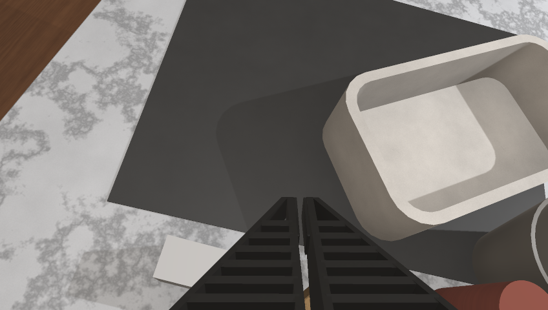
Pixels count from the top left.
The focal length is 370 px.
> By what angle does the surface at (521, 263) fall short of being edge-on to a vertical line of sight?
About 9 degrees.
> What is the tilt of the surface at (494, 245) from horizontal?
About 81 degrees.
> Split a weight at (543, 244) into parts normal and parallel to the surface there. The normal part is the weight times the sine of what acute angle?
About 10 degrees.
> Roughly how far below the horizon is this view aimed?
About 66 degrees.
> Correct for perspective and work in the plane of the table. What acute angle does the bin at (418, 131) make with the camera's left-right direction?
About 21 degrees.
